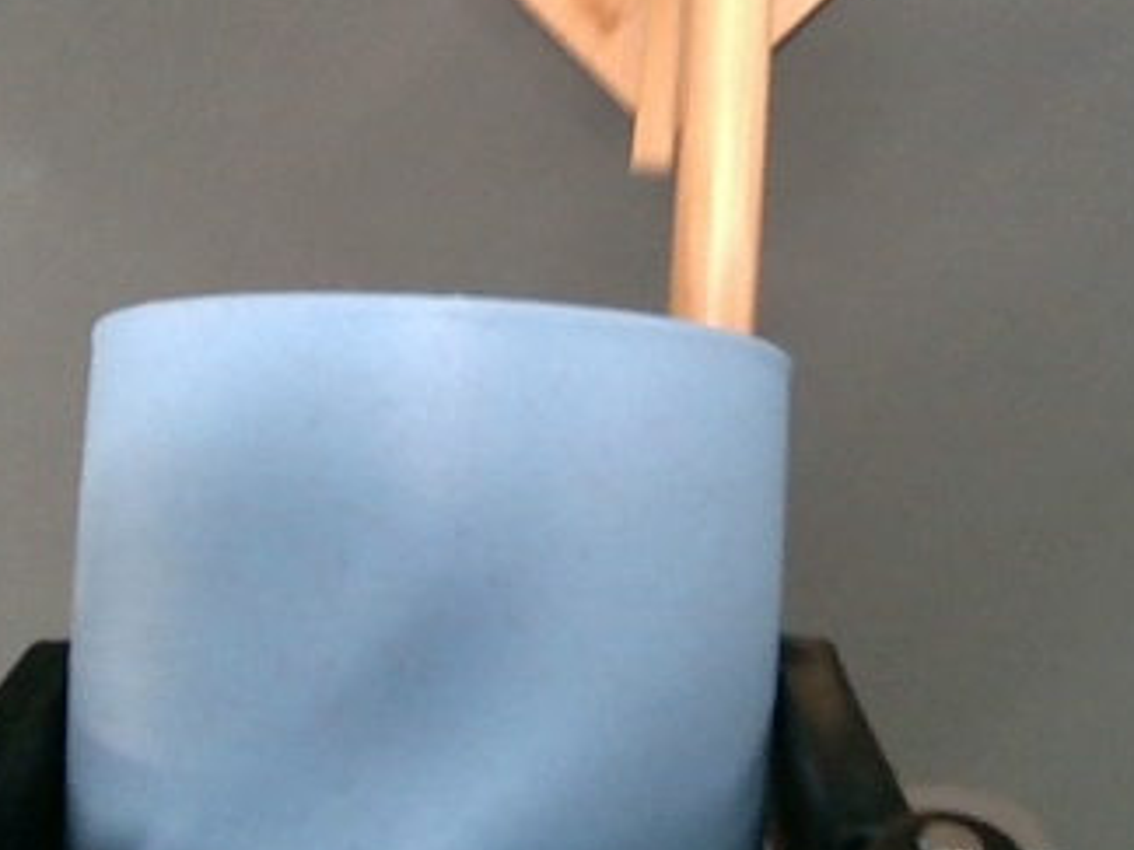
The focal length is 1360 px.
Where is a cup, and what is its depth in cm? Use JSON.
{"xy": [425, 627], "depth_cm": 10.9}
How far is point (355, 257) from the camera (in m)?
0.507
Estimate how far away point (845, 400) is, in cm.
50.4
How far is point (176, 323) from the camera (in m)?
0.121
